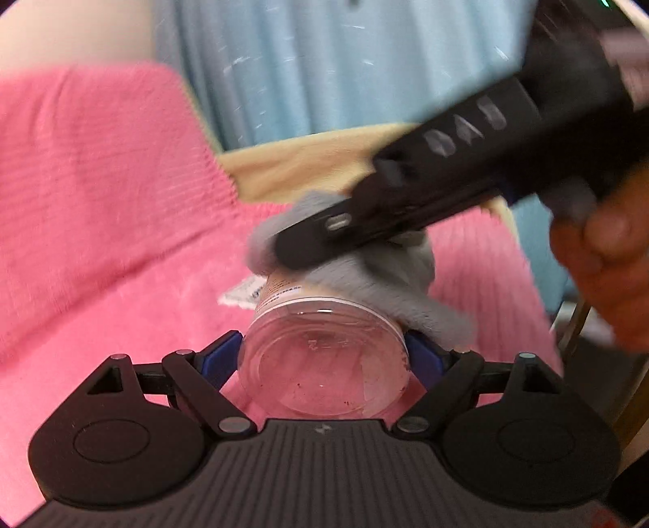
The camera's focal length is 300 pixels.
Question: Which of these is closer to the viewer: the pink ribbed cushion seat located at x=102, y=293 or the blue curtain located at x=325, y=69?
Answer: pink ribbed cushion seat

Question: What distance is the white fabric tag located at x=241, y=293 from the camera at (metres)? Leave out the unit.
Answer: 0.326

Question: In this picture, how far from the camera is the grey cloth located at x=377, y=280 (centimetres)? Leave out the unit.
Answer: 12.0

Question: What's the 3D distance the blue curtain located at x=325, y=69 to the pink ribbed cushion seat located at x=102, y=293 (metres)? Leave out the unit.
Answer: 0.668

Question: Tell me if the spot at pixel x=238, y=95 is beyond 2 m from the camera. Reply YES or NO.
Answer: NO

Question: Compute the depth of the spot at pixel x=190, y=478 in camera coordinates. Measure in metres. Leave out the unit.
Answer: 0.042

